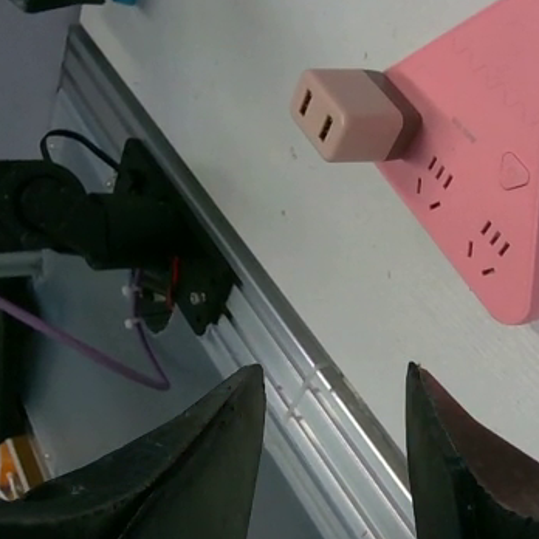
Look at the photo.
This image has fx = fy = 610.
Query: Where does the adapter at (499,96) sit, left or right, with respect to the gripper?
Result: right
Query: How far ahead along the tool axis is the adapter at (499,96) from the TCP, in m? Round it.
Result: about 0.14 metres
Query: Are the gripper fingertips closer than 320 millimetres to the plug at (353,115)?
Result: yes
